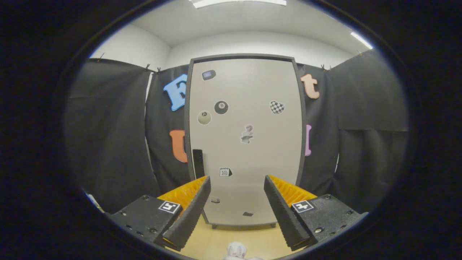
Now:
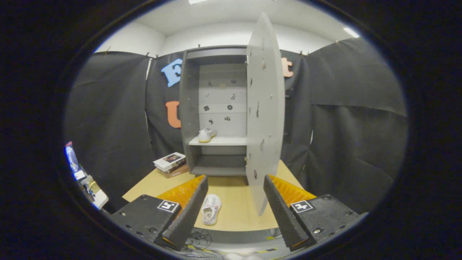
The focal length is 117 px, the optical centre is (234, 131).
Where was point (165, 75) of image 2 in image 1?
[168, 94]
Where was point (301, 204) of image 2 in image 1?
on the gripper
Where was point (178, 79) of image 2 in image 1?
[183, 102]
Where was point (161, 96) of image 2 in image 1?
[164, 122]
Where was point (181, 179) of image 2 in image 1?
hidden
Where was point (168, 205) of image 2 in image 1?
on the gripper
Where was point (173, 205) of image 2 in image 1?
on the gripper
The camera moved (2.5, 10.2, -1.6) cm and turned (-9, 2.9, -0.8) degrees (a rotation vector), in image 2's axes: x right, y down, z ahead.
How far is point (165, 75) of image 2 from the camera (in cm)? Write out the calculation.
Match in image 1: (168, 94)
Lens distortion: too large to triangulate
Estimated depth ≈ 74.2 cm
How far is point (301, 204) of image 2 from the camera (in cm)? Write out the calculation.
Match in image 1: it moves with the camera, so can't triangulate
Estimated depth ≈ 6.2 cm
